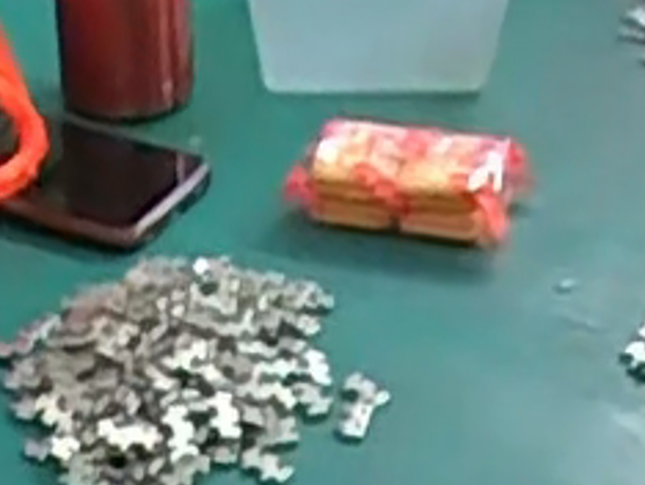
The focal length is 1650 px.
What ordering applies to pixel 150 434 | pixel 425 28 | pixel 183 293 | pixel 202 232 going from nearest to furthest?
1. pixel 150 434
2. pixel 183 293
3. pixel 202 232
4. pixel 425 28

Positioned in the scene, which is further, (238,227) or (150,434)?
(238,227)

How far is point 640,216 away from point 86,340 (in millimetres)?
234

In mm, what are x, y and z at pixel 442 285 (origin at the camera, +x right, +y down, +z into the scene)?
(47, 17, 661)

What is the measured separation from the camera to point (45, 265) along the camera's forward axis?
2.156 feet

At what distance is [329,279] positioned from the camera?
0.656m

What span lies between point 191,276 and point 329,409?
0.085 m

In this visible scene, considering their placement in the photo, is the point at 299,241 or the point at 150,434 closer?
the point at 150,434

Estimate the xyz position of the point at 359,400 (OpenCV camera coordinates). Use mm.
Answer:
(13, 56, 588)

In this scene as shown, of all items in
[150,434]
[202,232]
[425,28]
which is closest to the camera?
[150,434]

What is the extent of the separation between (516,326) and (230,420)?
12.9 centimetres

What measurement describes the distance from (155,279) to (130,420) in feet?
0.297

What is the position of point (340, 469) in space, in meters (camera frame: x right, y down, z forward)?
(0.006, 0.077, 0.564)

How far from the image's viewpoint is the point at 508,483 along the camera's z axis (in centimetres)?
56.6

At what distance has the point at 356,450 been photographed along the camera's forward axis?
0.573 m

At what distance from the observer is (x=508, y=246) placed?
667mm

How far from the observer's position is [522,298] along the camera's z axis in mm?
650

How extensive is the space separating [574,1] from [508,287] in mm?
262

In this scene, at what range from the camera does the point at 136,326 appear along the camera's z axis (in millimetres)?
599

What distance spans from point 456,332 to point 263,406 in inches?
3.74

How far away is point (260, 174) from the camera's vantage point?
746 millimetres

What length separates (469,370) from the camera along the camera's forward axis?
0.613 meters
